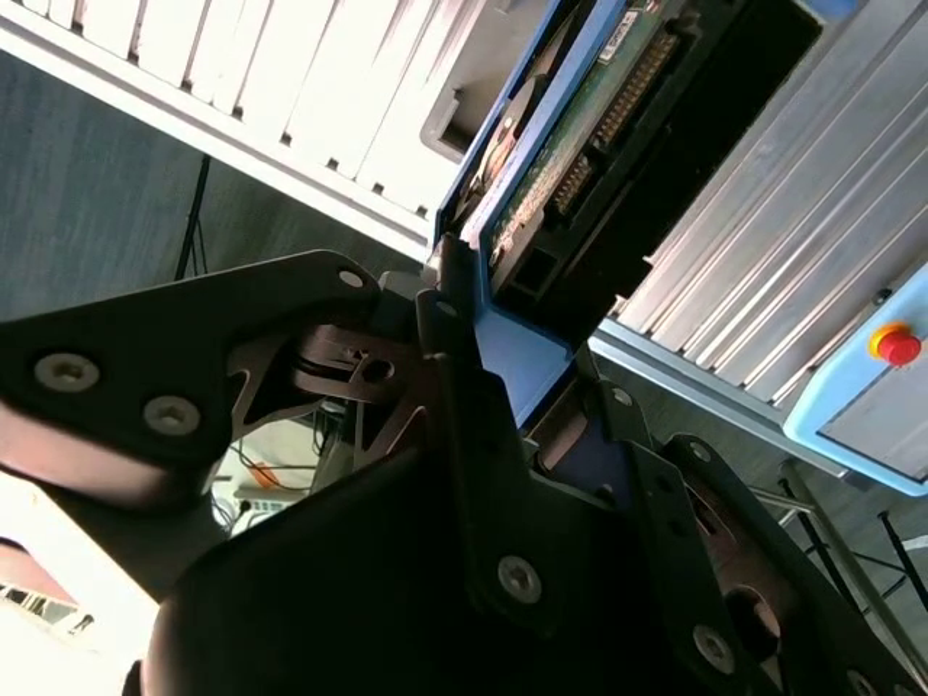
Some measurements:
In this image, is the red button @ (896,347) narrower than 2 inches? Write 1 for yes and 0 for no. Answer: 1
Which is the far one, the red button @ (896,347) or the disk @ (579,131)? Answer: red button
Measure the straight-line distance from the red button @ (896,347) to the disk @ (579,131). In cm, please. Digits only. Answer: 49.0
